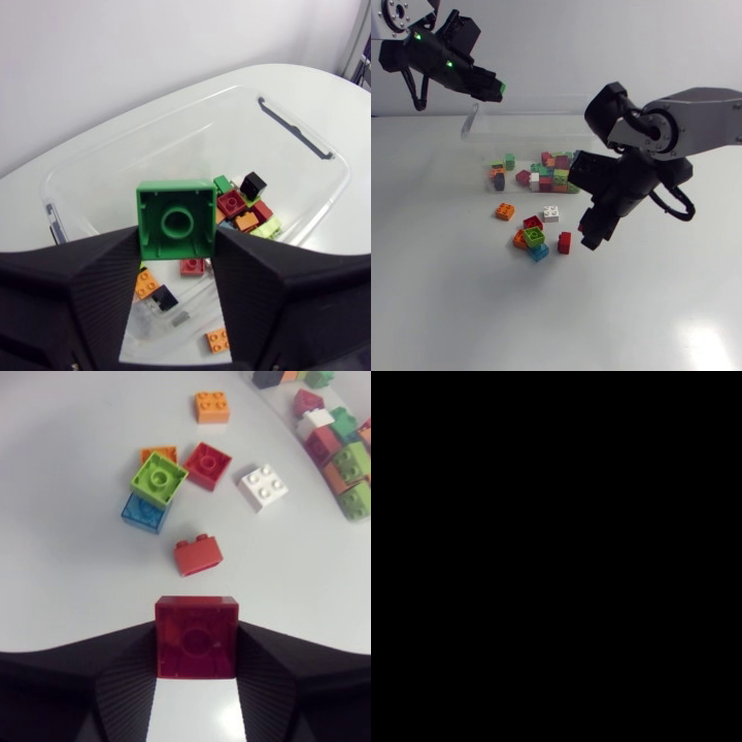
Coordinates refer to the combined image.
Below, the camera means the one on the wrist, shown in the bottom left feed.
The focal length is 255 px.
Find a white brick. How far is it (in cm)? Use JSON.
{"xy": [263, 486], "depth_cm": 20.9}
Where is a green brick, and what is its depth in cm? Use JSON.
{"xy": [160, 478], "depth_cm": 18.8}
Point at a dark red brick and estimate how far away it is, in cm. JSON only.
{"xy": [197, 636], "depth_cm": 9.3}
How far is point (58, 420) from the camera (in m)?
0.23
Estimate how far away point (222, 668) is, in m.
0.09
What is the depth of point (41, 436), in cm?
22.2
